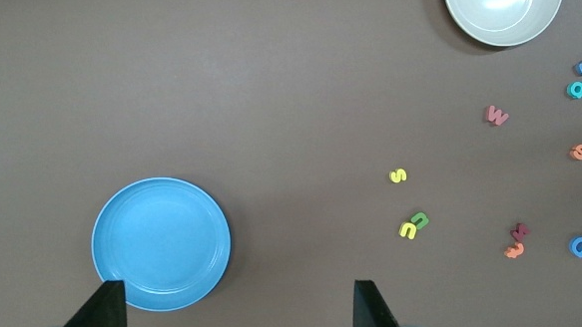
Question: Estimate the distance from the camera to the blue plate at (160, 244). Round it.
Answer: 23 inches

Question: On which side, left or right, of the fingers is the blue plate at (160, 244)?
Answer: left

